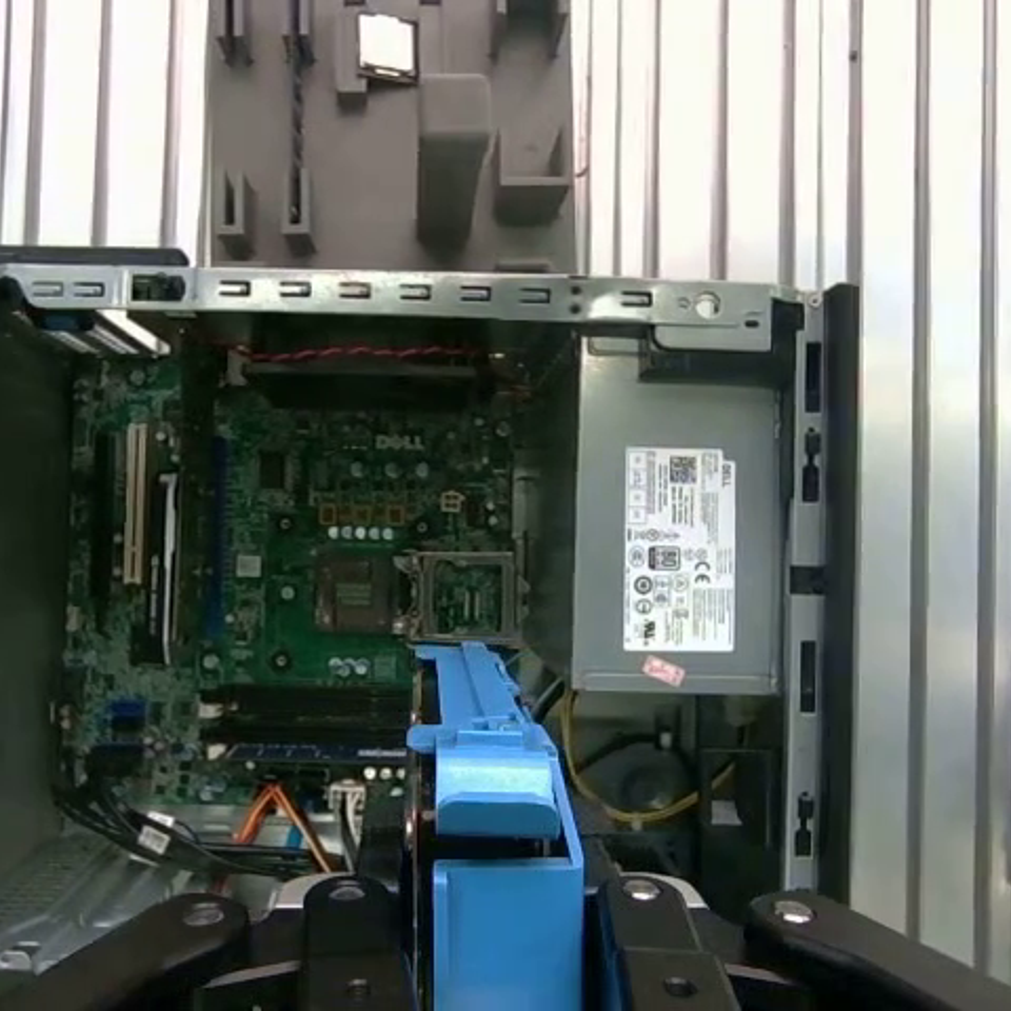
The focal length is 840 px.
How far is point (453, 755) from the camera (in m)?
0.132
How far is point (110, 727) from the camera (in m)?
0.451
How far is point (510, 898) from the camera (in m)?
0.117
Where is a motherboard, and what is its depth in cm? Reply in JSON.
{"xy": [268, 552], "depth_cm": 45.8}
